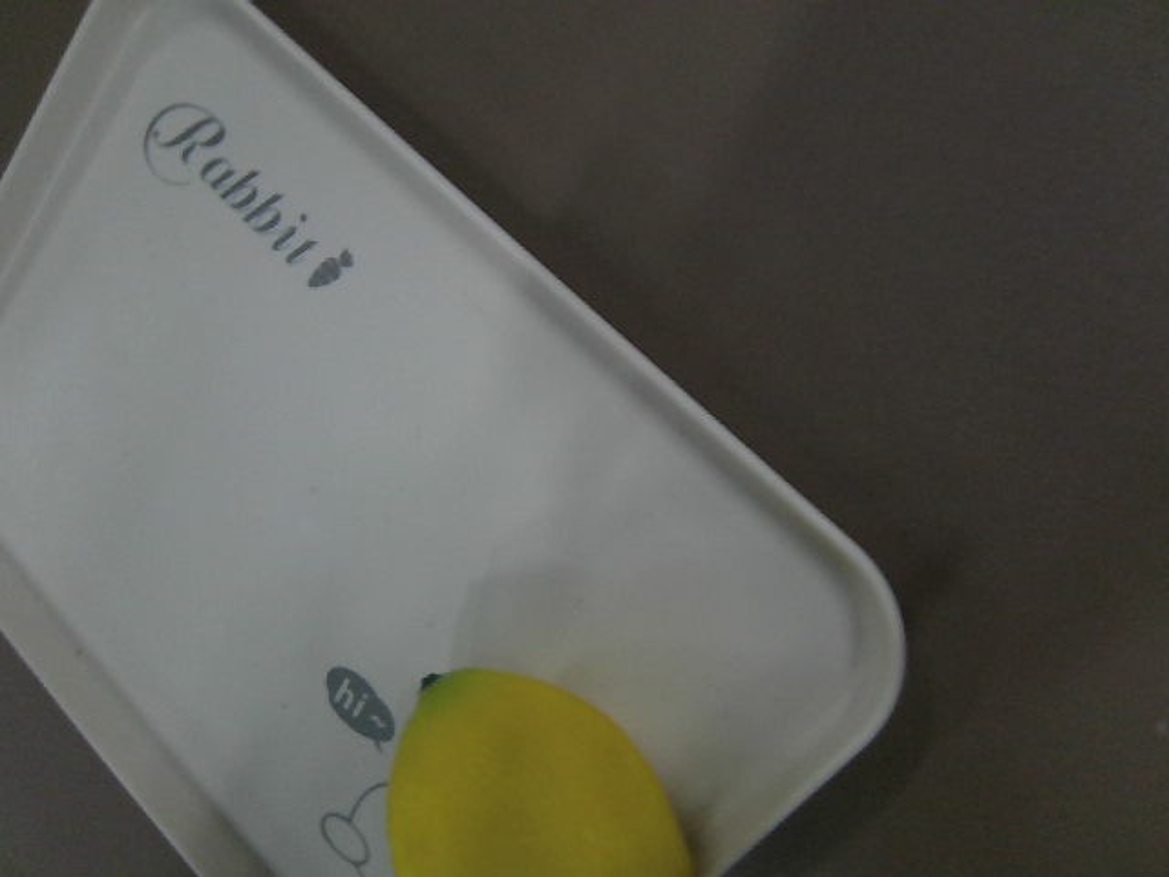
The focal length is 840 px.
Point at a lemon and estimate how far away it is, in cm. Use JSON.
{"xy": [517, 781], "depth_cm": 18.7}
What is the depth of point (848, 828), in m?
0.21
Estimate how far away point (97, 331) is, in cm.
28.4
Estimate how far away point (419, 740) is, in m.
0.20
